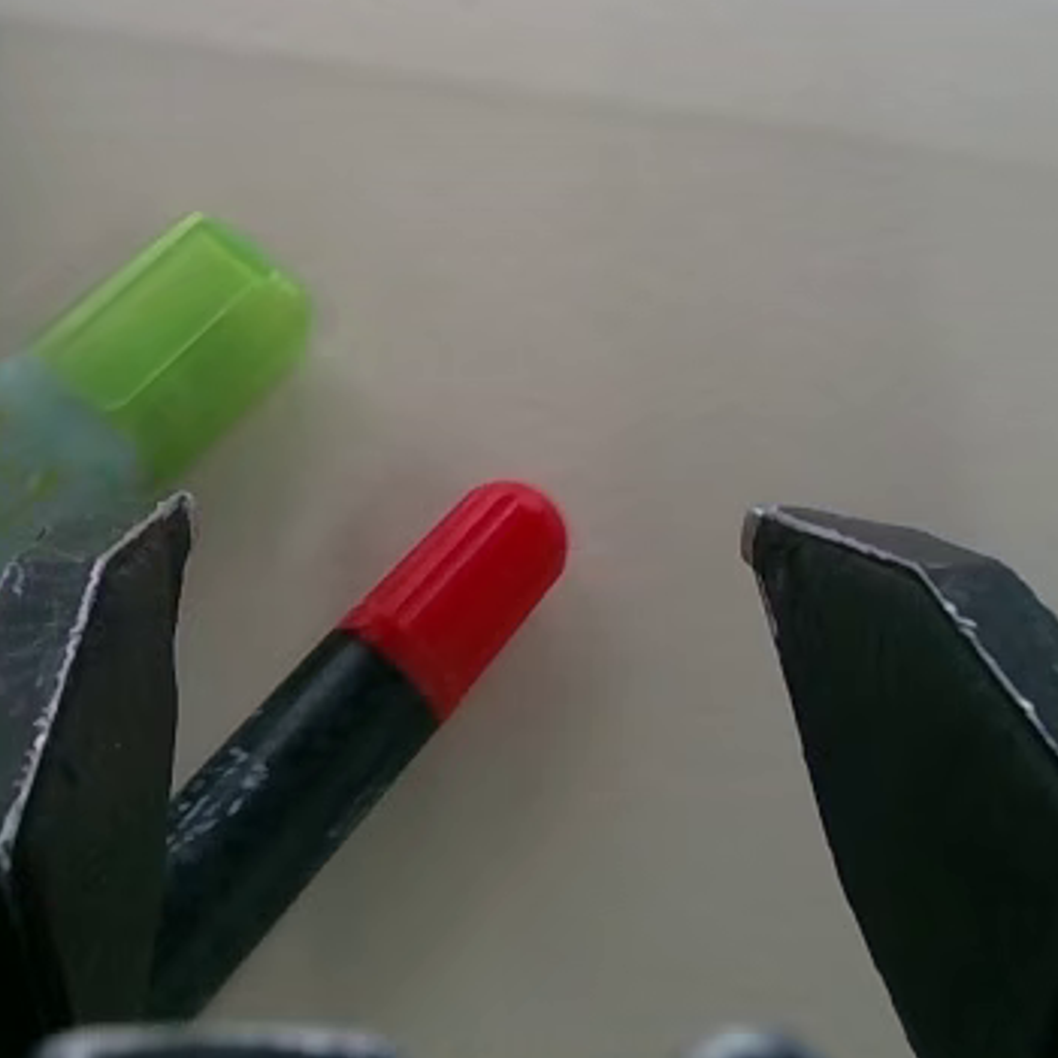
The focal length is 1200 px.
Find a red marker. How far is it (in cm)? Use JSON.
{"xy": [270, 805], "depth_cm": 13.6}
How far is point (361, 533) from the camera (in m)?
0.159
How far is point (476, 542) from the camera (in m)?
0.153
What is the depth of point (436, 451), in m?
0.164
